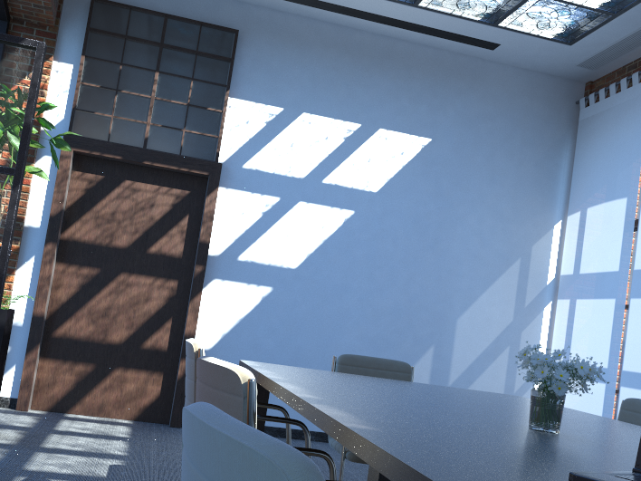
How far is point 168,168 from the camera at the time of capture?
24.2 feet

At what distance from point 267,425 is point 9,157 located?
3.76 meters

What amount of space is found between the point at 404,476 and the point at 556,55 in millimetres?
6932

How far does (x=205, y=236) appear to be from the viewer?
7.38 m

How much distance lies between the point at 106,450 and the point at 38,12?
151 inches

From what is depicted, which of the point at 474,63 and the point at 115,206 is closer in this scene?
the point at 115,206

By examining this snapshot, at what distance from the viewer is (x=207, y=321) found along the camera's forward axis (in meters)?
7.41

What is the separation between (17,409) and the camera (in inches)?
273

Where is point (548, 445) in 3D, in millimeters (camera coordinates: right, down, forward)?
(673, 604, 2324)

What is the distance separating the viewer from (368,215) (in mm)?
7806

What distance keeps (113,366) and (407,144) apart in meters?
3.49

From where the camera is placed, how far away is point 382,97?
26.0 feet

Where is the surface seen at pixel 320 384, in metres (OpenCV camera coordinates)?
(0.00, 0.64, 3.56)

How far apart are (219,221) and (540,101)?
353 cm

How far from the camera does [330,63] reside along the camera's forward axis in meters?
7.85

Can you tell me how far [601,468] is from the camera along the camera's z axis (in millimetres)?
1945

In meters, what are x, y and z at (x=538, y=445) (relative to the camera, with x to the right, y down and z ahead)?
(0.63, 0.59, 2.29)

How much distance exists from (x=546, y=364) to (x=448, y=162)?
17.5 feet

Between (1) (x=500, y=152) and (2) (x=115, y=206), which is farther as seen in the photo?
(1) (x=500, y=152)

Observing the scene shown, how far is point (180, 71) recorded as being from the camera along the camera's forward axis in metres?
7.50
